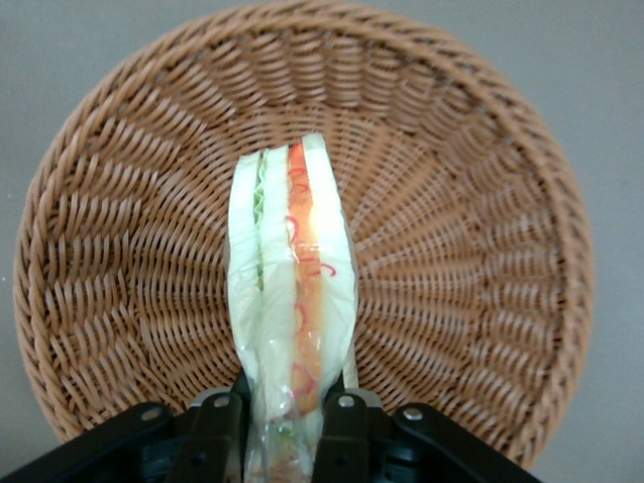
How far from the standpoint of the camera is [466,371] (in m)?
0.239

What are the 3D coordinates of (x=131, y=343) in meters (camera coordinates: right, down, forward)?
(-0.117, 0.062, 0.239)

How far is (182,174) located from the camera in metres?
0.234

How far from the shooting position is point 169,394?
0.242 m

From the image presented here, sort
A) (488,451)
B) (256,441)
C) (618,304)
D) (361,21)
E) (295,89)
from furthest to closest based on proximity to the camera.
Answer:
(618,304) → (295,89) → (361,21) → (256,441) → (488,451)

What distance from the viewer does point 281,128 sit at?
23.1 centimetres

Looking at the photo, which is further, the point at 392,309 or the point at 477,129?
the point at 392,309

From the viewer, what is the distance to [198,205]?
237mm

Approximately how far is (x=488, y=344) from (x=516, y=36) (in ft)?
0.629

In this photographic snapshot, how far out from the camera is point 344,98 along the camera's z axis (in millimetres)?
225

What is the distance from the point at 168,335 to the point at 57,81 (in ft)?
0.560

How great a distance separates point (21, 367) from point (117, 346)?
0.076m

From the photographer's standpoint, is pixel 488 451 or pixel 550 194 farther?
pixel 550 194

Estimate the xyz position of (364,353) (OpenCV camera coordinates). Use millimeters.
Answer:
(26, 69, 240)

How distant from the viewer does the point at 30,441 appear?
0.254 meters

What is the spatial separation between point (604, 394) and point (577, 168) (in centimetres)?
15.3

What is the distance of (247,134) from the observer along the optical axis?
232 mm

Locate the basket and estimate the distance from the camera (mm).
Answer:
(120, 253), 236 mm

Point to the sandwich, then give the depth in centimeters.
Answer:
(291, 261), 13.9 centimeters
